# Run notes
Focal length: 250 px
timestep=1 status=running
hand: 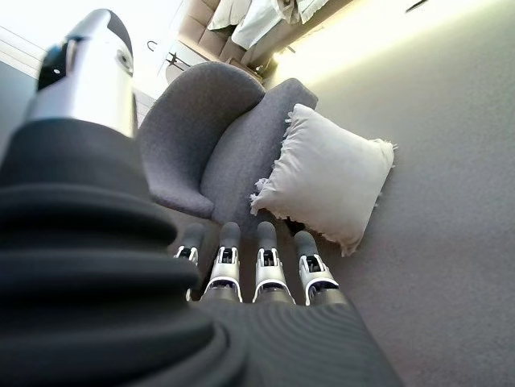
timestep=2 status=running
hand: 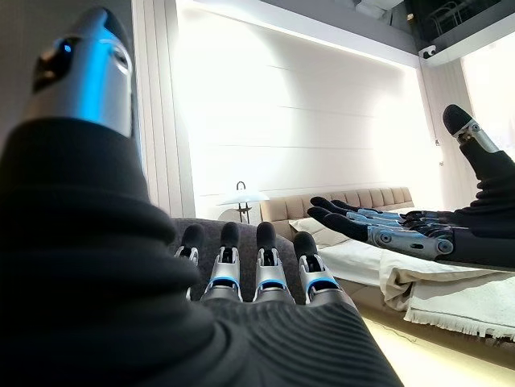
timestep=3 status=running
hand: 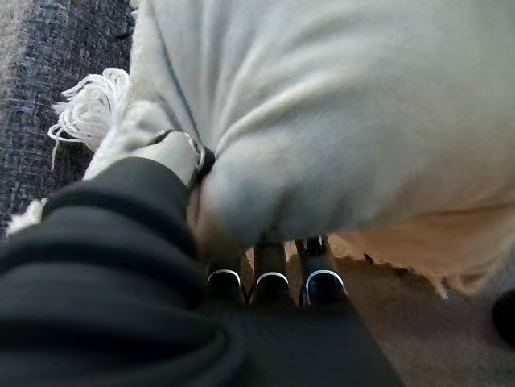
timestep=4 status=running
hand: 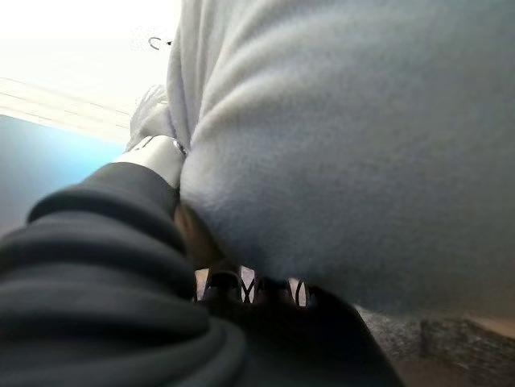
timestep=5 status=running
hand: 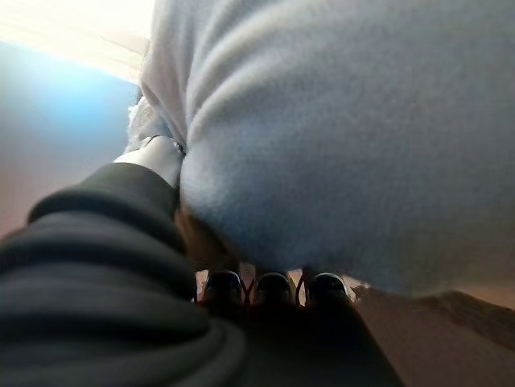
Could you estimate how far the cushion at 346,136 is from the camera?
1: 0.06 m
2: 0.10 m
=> 1
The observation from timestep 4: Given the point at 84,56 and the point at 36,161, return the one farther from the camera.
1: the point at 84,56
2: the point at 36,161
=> 1
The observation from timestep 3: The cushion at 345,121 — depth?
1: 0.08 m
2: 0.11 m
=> 1
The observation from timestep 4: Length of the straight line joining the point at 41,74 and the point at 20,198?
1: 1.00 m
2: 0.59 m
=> 1
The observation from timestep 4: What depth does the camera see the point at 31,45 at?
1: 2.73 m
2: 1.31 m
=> 2
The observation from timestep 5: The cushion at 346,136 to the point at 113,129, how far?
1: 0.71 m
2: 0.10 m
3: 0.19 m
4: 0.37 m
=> 1
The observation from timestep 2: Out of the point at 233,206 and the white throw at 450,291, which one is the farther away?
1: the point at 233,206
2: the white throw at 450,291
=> 1
